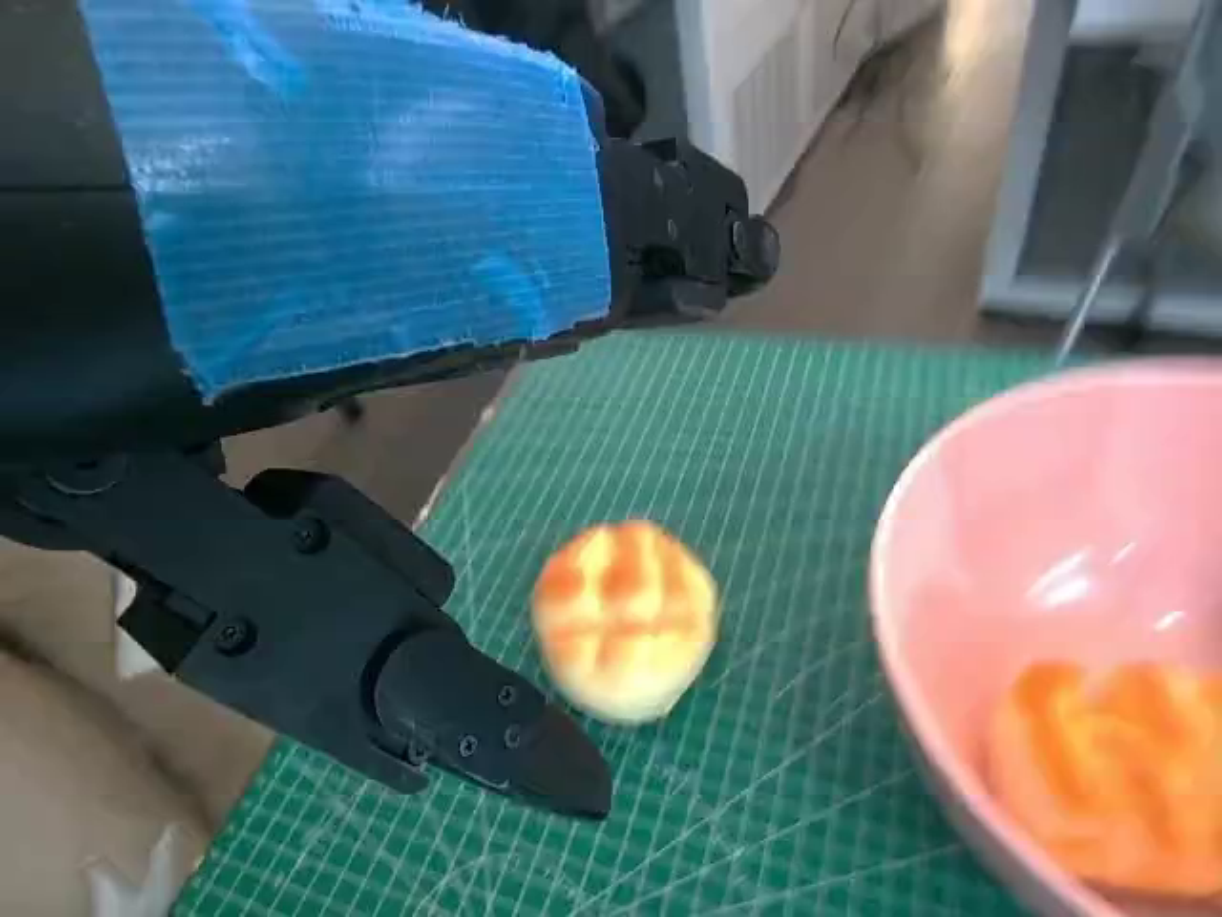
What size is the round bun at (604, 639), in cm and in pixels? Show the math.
Real size ≈ 7.7 cm
Opposite edges: (562, 695), (680, 542)
Size in the image = √((680 − 562)² + (695 − 542)²) = 193 px
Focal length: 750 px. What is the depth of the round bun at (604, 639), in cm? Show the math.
Depth = focal length × real size ÷ size in the image = 750 × 7.7 ÷ 193 = 29.9 cm
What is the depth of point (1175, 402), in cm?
25.8
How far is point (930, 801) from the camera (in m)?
0.260
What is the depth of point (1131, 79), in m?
1.078
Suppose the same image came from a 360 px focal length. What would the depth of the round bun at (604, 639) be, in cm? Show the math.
Depth = focal length × real size ÷ size in the image = 360 × 7.7 ÷ 193 = 14.4 cm
